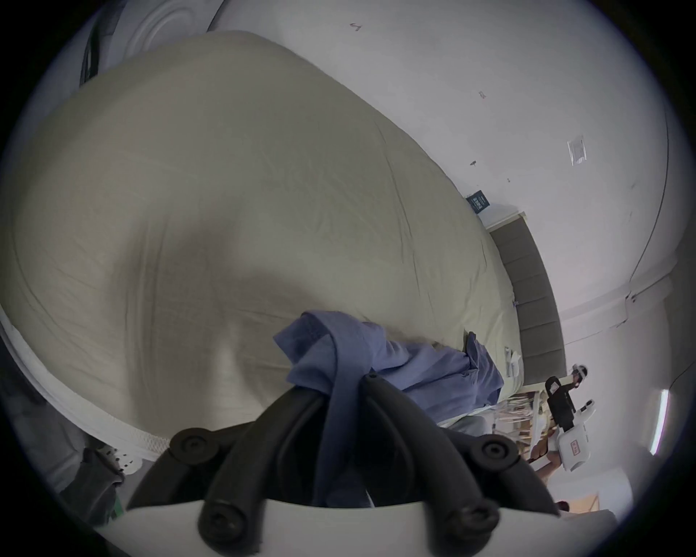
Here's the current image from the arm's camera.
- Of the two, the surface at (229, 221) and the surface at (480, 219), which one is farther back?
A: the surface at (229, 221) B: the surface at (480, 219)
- B
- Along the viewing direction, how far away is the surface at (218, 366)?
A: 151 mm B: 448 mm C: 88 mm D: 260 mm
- A
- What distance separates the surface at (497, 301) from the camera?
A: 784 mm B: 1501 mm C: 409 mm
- A
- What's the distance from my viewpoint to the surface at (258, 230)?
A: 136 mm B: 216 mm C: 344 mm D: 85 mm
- B
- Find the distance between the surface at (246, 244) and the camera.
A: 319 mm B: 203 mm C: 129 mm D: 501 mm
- B
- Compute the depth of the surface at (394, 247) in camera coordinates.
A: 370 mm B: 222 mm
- A
